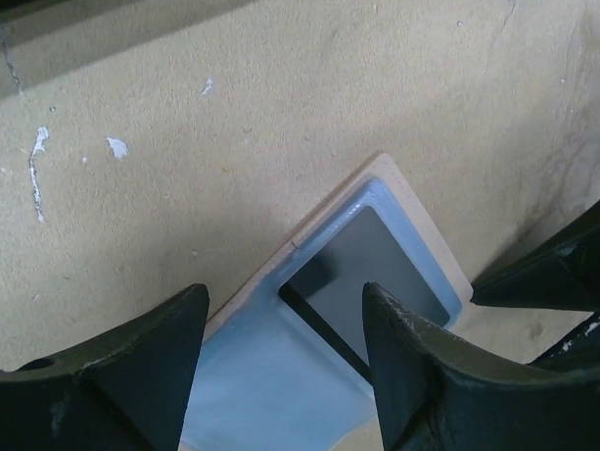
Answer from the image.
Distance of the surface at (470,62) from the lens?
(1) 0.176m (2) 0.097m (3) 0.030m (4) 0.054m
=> (1)
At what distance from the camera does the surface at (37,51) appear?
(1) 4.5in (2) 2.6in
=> (1)
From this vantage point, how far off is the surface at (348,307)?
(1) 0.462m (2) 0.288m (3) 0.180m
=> (3)
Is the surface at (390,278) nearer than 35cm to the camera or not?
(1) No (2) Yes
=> (2)
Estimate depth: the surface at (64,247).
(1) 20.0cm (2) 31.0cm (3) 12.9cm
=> (3)
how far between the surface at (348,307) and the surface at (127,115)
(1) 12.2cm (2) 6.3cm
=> (1)
